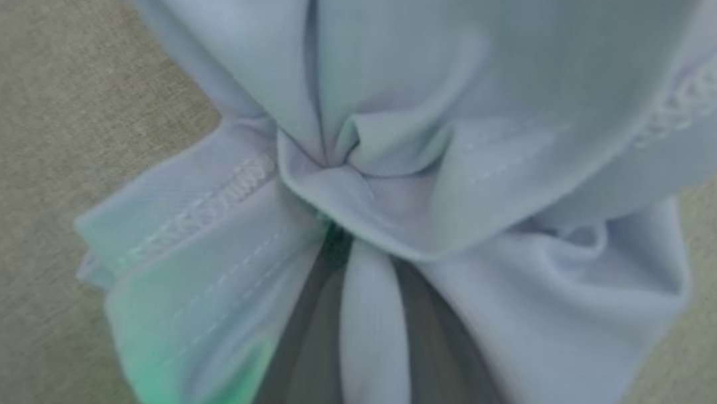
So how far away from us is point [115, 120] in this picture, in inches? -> 3.7 inches, roughly.
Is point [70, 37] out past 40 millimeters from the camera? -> Yes
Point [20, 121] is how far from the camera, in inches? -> It's about 3.5 inches away.
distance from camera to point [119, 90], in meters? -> Roughly 0.095 meters from the viewpoint.
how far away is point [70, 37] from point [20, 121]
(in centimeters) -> Looks like 3.0 centimeters.
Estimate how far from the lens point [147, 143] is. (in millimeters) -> The camera is 94 millimeters from point [147, 143].
